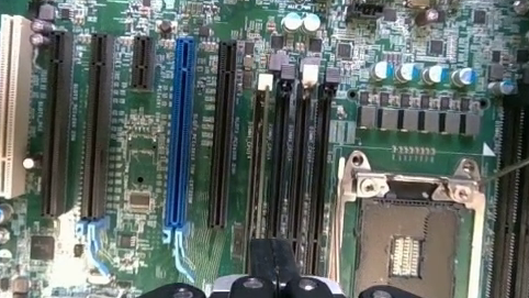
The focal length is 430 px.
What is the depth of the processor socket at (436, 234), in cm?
22.0
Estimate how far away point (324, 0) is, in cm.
21.2
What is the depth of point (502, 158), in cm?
21.3
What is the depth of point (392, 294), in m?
0.104
